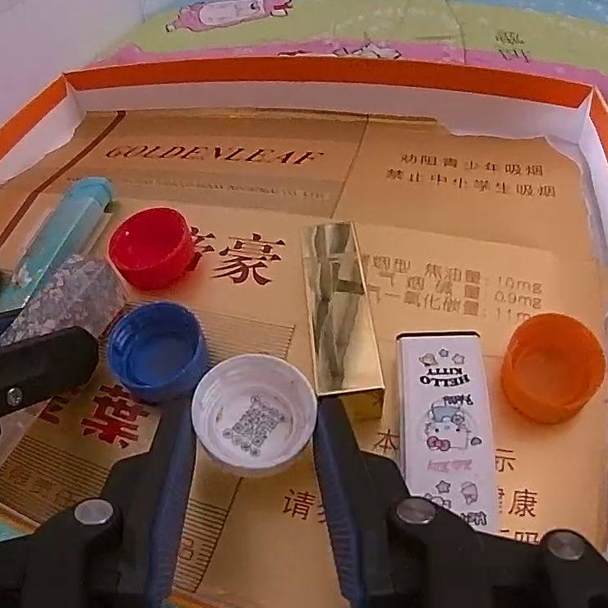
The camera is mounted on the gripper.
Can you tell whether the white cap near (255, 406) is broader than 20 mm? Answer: yes
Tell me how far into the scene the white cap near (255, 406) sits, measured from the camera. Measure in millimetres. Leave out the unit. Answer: 124
